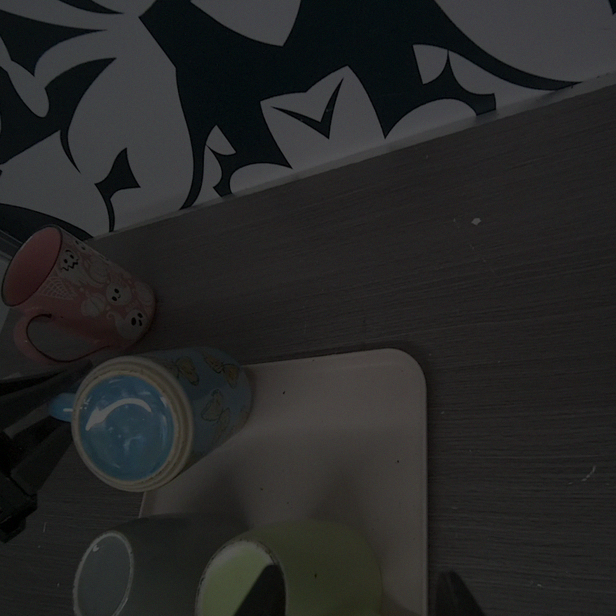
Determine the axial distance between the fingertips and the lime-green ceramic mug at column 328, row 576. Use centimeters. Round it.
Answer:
9 centimeters
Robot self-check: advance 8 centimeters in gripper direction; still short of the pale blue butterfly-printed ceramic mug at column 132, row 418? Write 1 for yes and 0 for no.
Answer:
1
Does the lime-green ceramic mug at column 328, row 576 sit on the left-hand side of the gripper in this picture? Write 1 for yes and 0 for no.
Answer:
1
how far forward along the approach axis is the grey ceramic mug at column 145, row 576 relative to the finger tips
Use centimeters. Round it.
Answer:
10 centimeters
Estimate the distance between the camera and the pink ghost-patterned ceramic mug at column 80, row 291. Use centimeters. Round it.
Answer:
41 centimeters
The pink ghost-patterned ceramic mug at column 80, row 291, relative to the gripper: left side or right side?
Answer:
left
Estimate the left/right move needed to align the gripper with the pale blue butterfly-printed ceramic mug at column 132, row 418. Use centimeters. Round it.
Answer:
left: 15 centimeters
